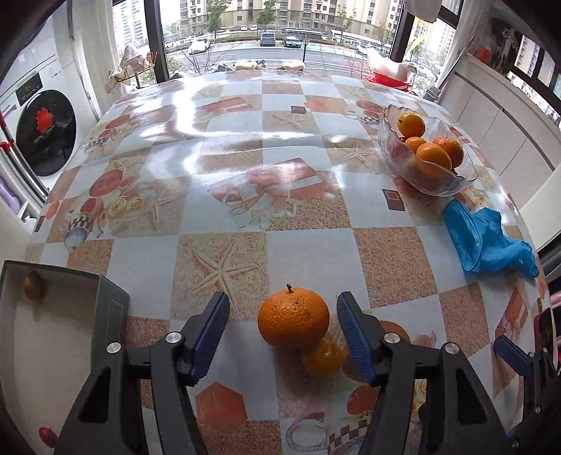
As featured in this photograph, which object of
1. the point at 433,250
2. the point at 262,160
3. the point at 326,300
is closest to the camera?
the point at 326,300

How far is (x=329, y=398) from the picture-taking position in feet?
0.336

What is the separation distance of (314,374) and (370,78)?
1.711m

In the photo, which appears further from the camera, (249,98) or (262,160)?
(249,98)

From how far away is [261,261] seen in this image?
14.5cm

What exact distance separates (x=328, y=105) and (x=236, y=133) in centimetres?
15.2

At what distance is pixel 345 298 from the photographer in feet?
0.341

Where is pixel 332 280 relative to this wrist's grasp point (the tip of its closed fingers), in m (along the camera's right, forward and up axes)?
(0.034, 0.011, 0.008)

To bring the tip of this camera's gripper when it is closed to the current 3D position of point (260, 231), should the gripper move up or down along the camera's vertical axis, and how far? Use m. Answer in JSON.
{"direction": "up", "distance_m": 0.041}

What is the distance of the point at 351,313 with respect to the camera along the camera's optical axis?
9.2cm

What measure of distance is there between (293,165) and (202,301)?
141 mm

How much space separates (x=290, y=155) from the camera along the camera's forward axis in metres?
0.202

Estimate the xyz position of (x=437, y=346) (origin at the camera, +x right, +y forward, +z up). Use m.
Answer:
(0.115, 0.117, -0.080)

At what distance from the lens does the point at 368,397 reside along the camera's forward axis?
0.102 meters

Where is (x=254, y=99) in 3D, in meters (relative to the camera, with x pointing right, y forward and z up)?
(-0.042, 0.266, 0.205)

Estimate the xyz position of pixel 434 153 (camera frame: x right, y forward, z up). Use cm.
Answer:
(13.6, 14.8, 7.7)

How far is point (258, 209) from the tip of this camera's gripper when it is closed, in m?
0.071

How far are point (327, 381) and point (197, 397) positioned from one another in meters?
0.079

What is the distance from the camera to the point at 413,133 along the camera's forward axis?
19.9 cm

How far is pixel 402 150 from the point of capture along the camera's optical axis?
0.542 ft

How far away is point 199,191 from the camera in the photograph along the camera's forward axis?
0.567 ft

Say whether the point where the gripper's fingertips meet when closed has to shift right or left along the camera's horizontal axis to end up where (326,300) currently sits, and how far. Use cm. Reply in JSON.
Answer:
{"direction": "right", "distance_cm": 2.8}

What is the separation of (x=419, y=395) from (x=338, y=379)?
67 millimetres

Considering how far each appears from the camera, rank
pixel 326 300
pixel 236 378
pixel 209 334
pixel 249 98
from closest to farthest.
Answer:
pixel 209 334
pixel 236 378
pixel 326 300
pixel 249 98

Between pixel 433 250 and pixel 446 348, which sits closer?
pixel 446 348

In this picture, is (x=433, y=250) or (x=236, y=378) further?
(x=433, y=250)

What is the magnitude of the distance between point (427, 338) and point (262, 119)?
0.280m
